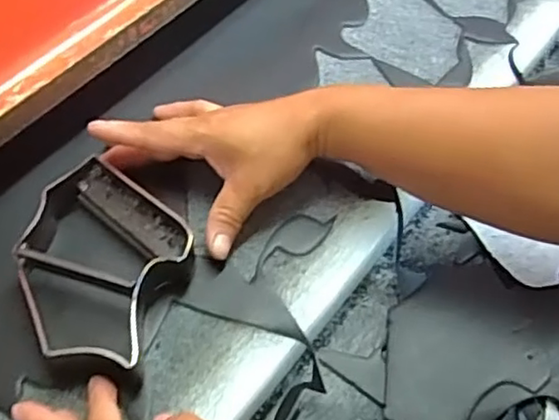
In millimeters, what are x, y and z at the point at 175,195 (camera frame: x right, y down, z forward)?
(-76, -11, 466)

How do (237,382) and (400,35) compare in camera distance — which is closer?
(237,382)

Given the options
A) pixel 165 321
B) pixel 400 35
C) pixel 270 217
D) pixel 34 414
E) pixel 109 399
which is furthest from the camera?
pixel 400 35

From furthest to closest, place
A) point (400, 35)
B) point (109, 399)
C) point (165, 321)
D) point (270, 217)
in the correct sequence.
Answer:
1. point (400, 35)
2. point (270, 217)
3. point (165, 321)
4. point (109, 399)

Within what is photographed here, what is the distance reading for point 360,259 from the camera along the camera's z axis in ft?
1.455

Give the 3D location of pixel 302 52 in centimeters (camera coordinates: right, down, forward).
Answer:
(2.1, -13.9, 56.1)

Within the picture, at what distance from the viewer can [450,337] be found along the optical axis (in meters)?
0.431

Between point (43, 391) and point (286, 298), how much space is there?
0.520 feet

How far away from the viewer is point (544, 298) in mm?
439

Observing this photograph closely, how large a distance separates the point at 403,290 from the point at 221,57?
9.91 inches

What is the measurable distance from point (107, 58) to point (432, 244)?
0.930ft

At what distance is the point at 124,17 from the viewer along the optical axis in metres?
0.475

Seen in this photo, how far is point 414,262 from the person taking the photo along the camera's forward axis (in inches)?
18.90

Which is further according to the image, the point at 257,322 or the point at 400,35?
the point at 400,35

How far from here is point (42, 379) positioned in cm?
38.7

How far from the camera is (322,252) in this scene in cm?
44.3

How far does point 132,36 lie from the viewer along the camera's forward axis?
0.481m

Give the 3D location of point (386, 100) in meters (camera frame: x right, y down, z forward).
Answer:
(0.071, -0.072, 0.419)

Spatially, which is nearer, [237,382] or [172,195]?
[237,382]

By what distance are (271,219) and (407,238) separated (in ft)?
0.365

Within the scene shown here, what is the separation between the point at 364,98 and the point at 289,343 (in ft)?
0.548

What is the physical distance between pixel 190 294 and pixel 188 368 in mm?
50
